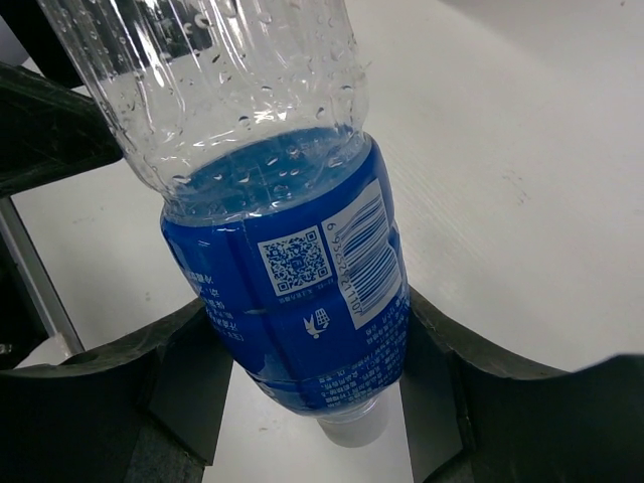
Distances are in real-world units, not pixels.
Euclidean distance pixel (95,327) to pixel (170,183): 14.2 in
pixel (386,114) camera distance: 13.8 in
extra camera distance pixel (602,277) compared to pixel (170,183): 7.1 in
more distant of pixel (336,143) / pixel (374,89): pixel (374,89)
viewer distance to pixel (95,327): 15.0 in
